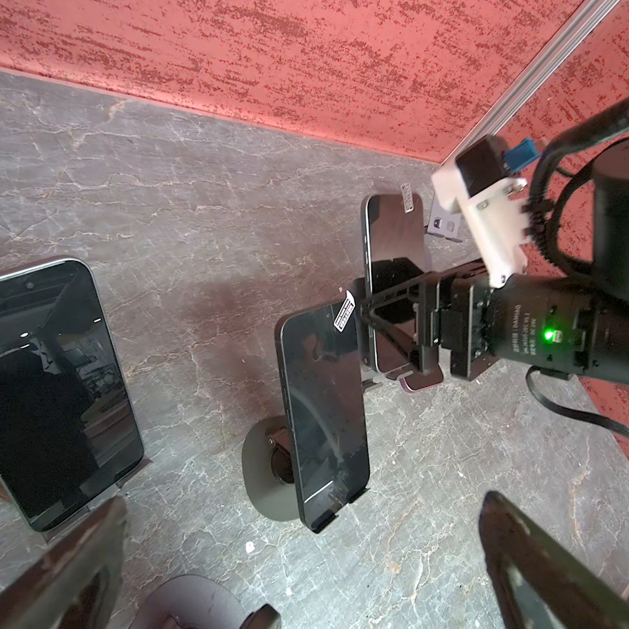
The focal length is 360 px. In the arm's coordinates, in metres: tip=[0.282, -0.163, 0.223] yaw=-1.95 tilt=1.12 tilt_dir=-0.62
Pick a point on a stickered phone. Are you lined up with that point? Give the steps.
Stickered phone: at (322, 414)
Going straight down, the gripper lands at: (170, 554)
Offset right in the image ≈ 0.074 m
Offset up in the image ≈ 0.075 m
Image right, in the arm's axes = (cos(yaw), sin(yaw)) = (cos(-1.95), sin(-1.95)) = (-0.370, -0.929)
Image up, in the arm's axes = (-sin(yaw), cos(yaw)) = (0.929, -0.370)
Move = offset right · image right + offset up · image up = 0.074 · (-0.370, -0.929) + 0.075 · (0.929, -0.370) = (0.042, -0.096) m
New position = tip + move = (0.282, -0.163) + (0.042, -0.096) = (0.324, -0.259) m
Distance to move = √(0.042² + (-0.096)²) = 0.105 m
Lined up (within 0.02 m)? 0.105 ≥ 0.02, so no
